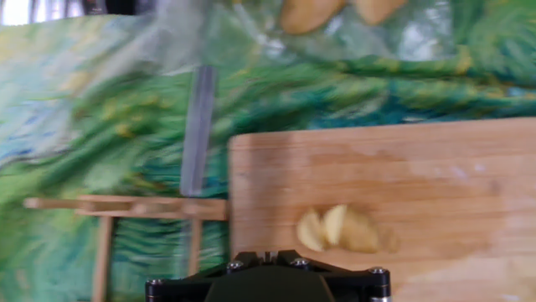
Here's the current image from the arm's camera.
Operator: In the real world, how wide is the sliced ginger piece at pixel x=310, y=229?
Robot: About 1.0 inches.
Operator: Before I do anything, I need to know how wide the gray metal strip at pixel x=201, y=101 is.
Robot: About 1.0 inches.
